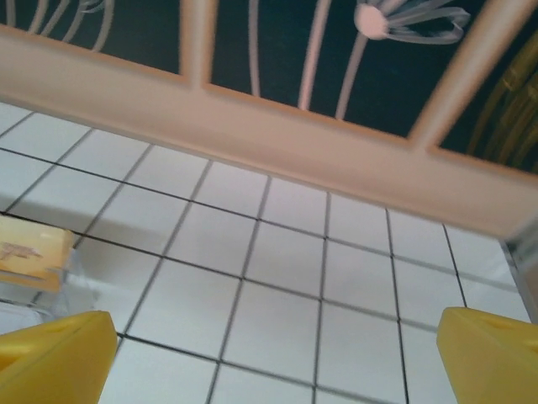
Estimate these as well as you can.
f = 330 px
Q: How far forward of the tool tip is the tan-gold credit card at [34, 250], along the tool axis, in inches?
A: 5.9
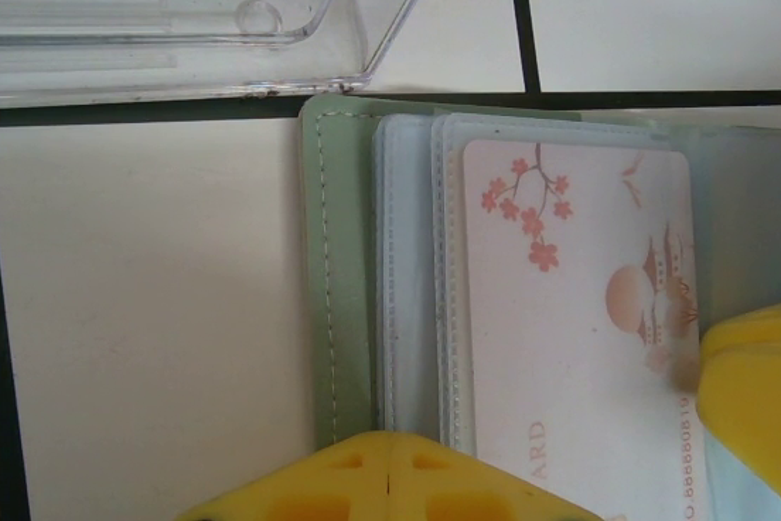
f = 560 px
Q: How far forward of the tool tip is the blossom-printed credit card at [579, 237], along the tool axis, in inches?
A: 1.0
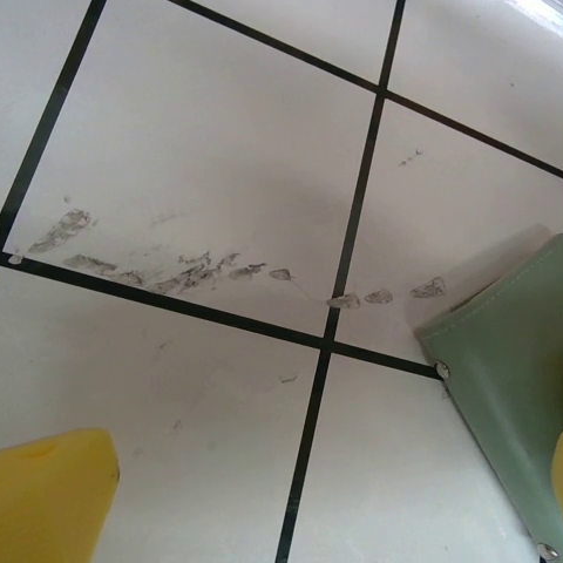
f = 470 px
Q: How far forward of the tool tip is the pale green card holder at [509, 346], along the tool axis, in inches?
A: 2.5
